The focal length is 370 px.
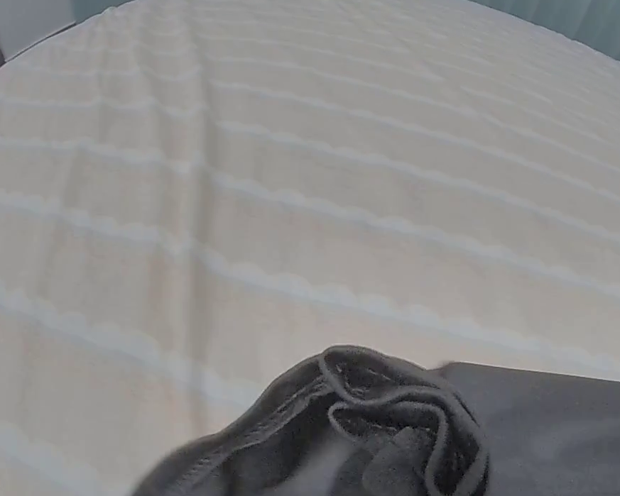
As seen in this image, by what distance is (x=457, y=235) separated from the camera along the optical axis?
0.27 metres

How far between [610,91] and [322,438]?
88.8cm

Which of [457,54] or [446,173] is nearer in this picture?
[446,173]

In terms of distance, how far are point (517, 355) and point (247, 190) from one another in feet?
0.76

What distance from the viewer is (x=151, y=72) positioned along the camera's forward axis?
1.452 ft

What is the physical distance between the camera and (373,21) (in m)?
0.64

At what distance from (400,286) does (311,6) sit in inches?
26.18

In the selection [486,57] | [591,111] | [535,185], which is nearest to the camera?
[535,185]

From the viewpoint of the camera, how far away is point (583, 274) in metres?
0.25

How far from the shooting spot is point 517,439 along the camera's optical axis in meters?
0.16

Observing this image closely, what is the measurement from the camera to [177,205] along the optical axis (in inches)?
11.18

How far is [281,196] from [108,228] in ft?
0.42

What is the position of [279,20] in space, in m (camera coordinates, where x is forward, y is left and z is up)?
(0.600, 0.070, 0.378)

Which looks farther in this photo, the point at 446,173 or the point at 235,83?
the point at 235,83

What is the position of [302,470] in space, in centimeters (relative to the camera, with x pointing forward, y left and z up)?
(14.7, 0.8, -9.5)

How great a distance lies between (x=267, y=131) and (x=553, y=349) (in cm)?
30.7

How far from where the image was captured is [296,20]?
604 mm

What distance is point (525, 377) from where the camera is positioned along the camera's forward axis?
0.598ft

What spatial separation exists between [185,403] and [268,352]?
0.05 metres

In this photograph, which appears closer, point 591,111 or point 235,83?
point 235,83

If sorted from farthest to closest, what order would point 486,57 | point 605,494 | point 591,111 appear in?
point 486,57, point 591,111, point 605,494

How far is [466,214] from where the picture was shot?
0.29 m

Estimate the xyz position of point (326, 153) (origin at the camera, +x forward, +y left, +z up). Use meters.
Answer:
(0.335, -0.012, 0.084)
